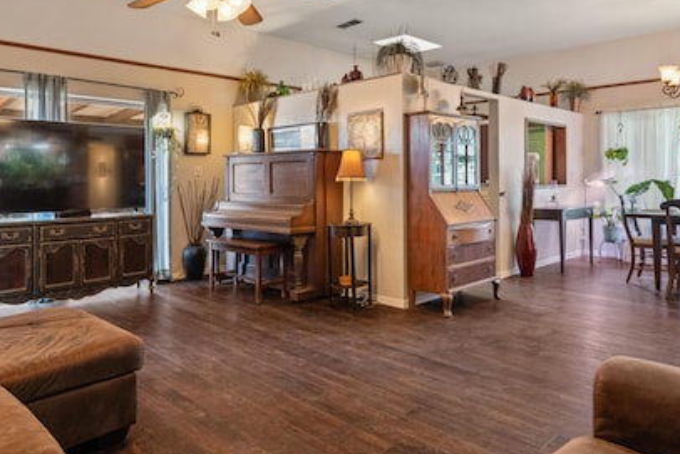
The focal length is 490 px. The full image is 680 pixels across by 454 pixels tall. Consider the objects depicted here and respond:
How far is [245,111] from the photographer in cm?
633

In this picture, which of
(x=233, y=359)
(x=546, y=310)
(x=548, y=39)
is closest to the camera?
(x=233, y=359)

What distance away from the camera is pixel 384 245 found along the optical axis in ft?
16.2

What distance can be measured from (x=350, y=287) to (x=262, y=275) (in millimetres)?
1096

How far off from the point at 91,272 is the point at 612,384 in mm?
4664

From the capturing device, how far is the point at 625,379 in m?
1.46

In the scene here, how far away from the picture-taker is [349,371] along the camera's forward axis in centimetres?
318

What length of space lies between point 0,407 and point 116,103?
464 centimetres

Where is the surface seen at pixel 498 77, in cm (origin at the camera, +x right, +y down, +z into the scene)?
(188, -179, 584)

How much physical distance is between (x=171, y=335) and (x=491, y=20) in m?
5.38

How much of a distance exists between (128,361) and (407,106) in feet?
11.3

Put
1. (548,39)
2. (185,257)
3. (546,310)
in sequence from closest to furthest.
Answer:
1. (546,310)
2. (185,257)
3. (548,39)

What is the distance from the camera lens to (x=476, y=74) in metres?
5.71

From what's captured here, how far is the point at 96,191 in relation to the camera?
5070 mm

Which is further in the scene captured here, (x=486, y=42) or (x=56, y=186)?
(x=486, y=42)

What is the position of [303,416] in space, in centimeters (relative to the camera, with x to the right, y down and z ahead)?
(-19, 97, 258)

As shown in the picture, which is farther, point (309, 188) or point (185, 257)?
point (185, 257)

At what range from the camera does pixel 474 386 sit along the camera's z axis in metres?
2.96

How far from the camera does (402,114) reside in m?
4.67

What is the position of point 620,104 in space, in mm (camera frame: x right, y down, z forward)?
(4103, -1807, 7272)

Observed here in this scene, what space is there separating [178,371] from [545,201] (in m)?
5.70

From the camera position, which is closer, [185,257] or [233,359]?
[233,359]

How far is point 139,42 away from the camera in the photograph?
5.50 metres
